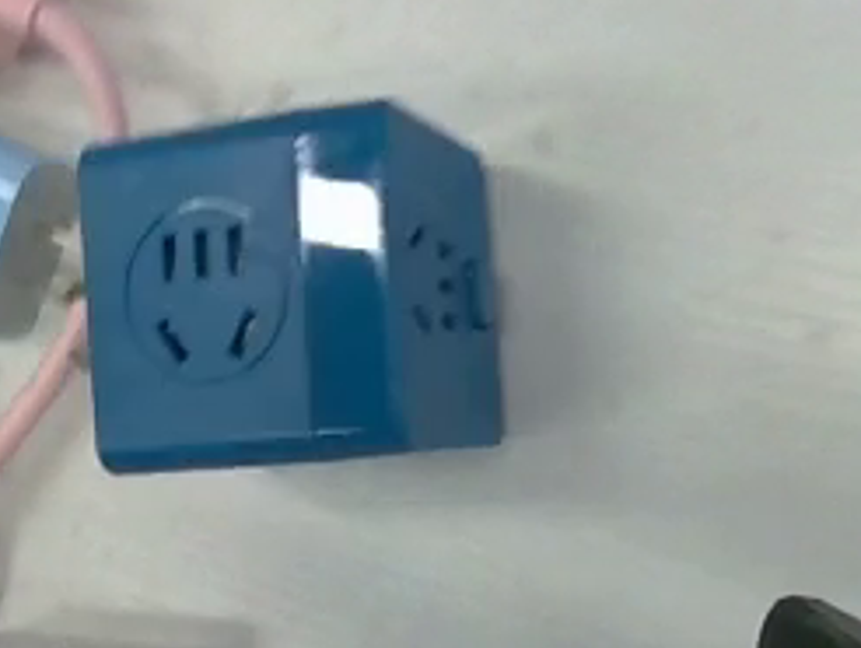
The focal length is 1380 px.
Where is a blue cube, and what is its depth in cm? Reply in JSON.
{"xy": [288, 271], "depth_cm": 22.0}
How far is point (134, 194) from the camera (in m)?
0.229
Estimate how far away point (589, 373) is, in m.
0.273
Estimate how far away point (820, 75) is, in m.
0.256
